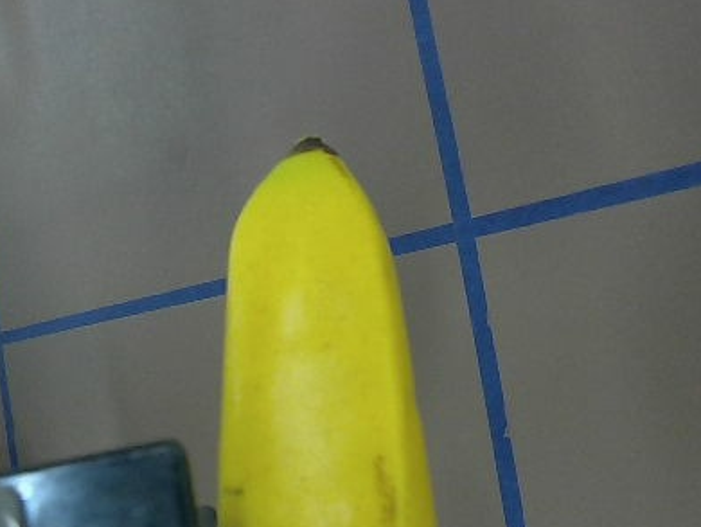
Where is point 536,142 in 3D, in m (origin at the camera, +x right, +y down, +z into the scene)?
(0.088, -0.057, 0.409)

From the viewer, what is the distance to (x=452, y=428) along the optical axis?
0.432 meters

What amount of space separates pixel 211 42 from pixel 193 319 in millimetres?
173

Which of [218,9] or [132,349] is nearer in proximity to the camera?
[218,9]

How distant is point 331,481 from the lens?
120 mm

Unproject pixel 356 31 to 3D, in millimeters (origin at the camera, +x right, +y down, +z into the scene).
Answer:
(3, -126, 459)

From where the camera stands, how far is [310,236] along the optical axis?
139mm

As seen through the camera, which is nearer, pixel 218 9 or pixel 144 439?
pixel 218 9

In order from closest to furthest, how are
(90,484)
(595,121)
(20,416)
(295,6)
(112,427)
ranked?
(90,484) < (595,121) < (295,6) < (112,427) < (20,416)

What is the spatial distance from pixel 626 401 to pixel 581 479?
43mm

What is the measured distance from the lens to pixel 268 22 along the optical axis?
49.0 centimetres

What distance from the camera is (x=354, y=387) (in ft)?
0.413

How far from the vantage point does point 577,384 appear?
399 mm

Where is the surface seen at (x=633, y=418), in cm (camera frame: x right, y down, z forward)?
(12.8, 7.0, 38.7)

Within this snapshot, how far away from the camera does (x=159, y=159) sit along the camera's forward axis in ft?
1.762

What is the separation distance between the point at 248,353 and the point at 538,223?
0.297 metres

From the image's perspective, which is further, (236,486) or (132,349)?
(132,349)

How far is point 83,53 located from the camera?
0.573 metres

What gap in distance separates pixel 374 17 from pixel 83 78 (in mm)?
232

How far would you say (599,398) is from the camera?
394 millimetres

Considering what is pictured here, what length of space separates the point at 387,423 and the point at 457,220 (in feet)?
1.025

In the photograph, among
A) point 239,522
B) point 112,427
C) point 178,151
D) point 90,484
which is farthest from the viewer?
point 112,427

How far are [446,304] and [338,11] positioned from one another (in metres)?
0.172
